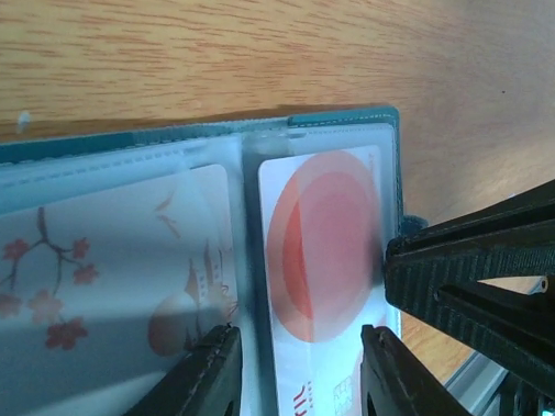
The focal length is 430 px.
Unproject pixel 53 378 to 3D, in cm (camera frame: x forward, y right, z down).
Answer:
(7.2, -3.7, 2.8)

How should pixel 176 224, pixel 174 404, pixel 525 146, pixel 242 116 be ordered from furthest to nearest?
pixel 525 146 → pixel 242 116 → pixel 176 224 → pixel 174 404

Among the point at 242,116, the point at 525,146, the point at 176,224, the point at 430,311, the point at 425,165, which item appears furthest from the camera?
the point at 525,146

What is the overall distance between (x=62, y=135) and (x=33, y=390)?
0.139 feet

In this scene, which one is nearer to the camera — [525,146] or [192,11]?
[192,11]

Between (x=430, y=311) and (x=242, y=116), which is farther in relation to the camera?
(x=430, y=311)

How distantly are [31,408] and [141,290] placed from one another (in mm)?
24

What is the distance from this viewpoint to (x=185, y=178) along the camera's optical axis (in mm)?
84

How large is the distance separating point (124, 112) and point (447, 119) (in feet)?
0.482

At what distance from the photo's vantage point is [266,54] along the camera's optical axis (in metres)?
0.107

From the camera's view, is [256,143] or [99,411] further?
[256,143]

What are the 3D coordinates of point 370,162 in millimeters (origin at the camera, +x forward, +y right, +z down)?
(130, 29, -14)

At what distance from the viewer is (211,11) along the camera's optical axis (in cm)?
9.5

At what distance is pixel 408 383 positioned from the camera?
68mm

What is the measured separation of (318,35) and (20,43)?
7.6 centimetres

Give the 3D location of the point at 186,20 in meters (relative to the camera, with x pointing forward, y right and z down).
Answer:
(0.091, -0.019, -0.040)

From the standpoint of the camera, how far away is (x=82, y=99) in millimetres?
79

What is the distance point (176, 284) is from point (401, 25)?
12.1 centimetres

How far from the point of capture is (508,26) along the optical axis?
225mm

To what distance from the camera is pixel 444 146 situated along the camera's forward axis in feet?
0.614

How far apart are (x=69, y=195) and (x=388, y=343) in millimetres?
62

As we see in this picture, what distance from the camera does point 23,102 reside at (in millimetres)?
72

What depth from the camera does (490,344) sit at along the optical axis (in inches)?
4.86
